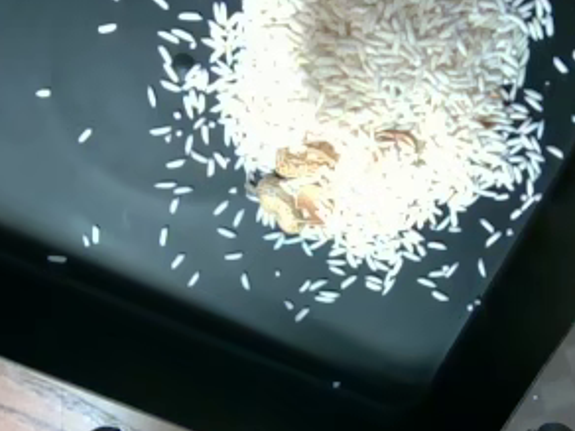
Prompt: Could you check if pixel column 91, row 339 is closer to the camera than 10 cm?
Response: No.

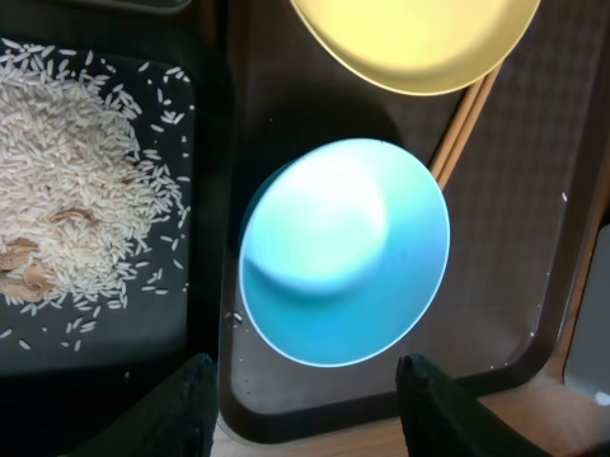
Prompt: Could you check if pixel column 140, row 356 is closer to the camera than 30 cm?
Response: Yes.

